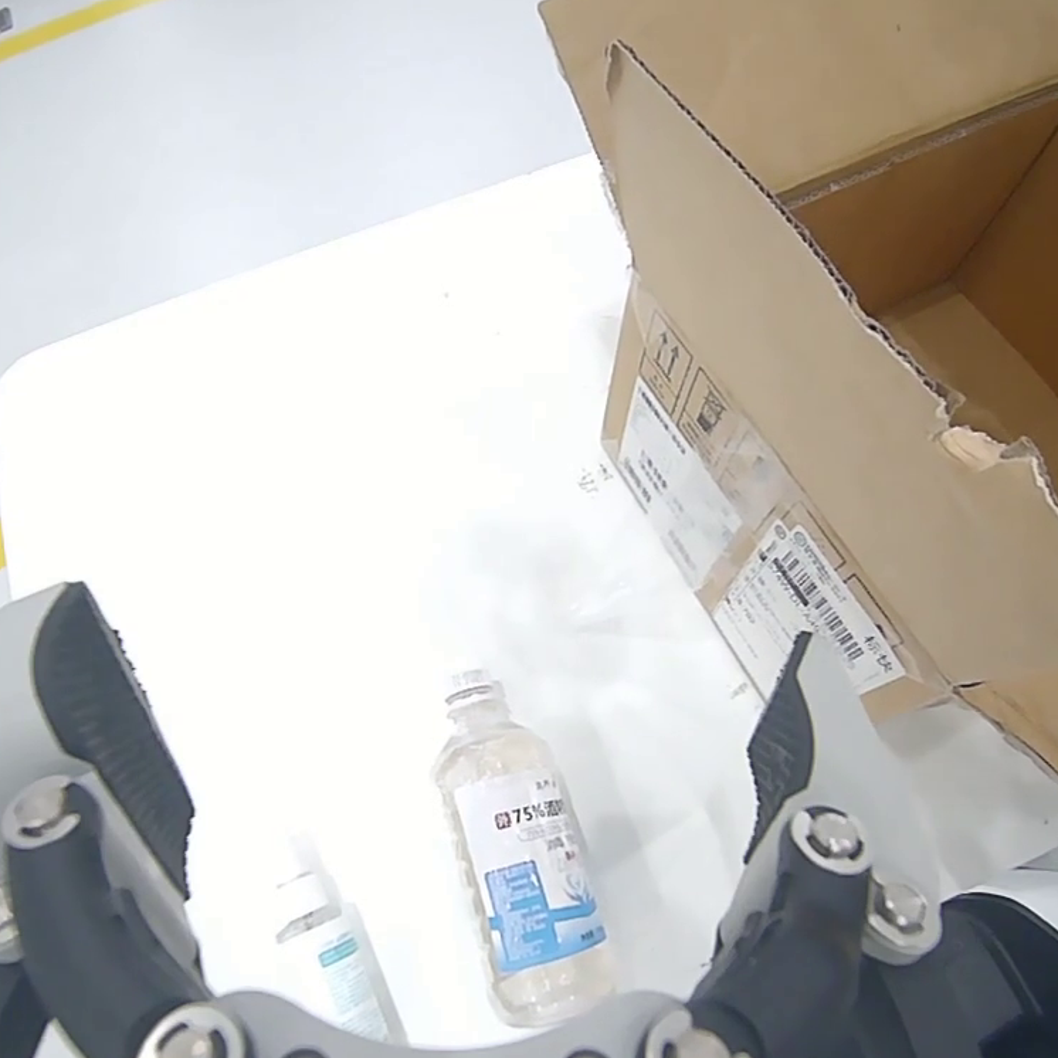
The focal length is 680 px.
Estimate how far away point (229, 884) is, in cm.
40.0
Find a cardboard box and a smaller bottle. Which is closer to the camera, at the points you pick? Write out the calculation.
Cardboard box: at (1048, 332), depth ≈ 43.1 cm
Smaller bottle: at (336, 976), depth ≈ 35.0 cm
Compare the depths: 35.0 < 43.1
Closer: smaller bottle
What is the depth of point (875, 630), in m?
0.254
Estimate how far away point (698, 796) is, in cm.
39.6
